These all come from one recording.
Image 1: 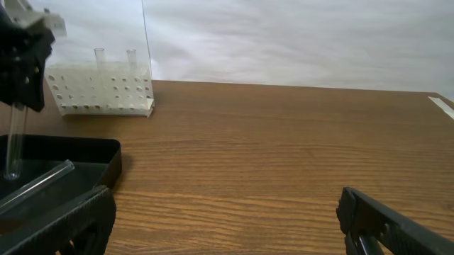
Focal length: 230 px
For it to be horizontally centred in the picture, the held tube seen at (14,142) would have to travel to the right.
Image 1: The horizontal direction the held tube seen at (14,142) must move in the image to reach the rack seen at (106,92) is right.
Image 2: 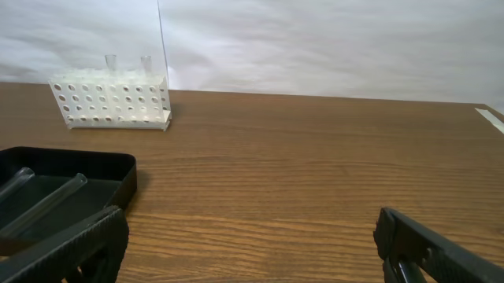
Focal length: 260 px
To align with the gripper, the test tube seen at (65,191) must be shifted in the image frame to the right.
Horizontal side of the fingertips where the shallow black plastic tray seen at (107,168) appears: left
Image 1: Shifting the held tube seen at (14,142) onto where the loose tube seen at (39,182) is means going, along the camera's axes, 0.027m right, 0.055m down and 0.007m forward.
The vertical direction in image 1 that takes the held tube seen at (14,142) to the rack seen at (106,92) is up.
